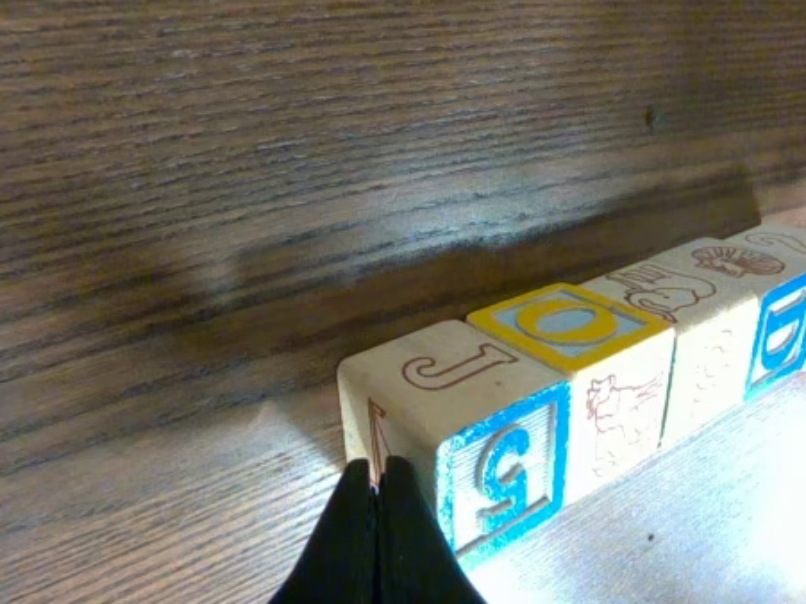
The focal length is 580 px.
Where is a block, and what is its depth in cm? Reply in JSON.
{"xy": [601, 342], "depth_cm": 10.8}
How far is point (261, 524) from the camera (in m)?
0.111
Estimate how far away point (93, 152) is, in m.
0.078
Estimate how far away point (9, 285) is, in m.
0.078
